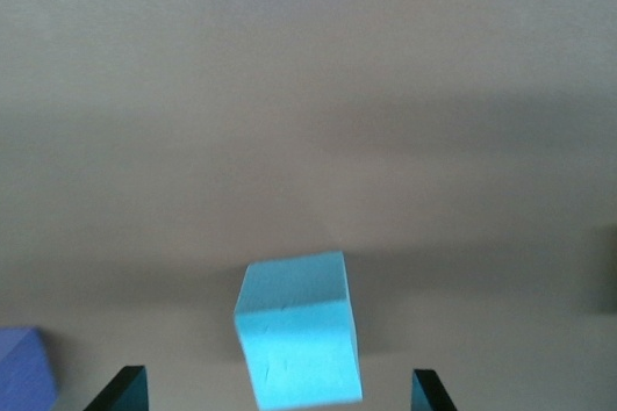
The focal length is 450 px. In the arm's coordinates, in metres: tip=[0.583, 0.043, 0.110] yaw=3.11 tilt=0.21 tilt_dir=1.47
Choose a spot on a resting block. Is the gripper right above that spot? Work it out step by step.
Resting block: at (293, 309)
Where the gripper would land: (294, 266)
Gap right in the image ≈ 0.000 m
Gap up in the image ≈ -0.006 m
Image right, in the arm's axes = (cos(yaw), sin(yaw)) = (cos(3.11), sin(3.11)) = (-1.000, 0.032)
Image up, in the arm's axes = (-sin(yaw), cos(yaw)) = (-0.032, -1.000)
Move = gap right × image right + gap up × image up = 0.000 × (-1.000, 0.032) + (-0.006) × (-0.032, -1.000) = (0.000, 0.006) m
New position = tip + move = (0.583, 0.043) + (0.000, 0.006) = (0.583, 0.049) m
Length of the move = √(0.000² + 0.006²) = 0.006 m
Lined up (within 0.02 m)? 0.006 < 0.02, so yes
